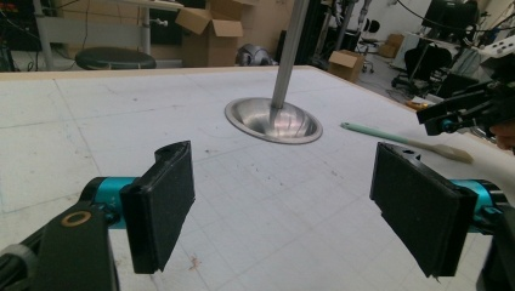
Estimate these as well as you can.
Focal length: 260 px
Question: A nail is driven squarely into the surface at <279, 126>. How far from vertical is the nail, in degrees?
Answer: 7°

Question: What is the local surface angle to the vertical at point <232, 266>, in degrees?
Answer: 90°

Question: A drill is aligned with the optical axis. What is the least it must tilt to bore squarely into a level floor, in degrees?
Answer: 59°

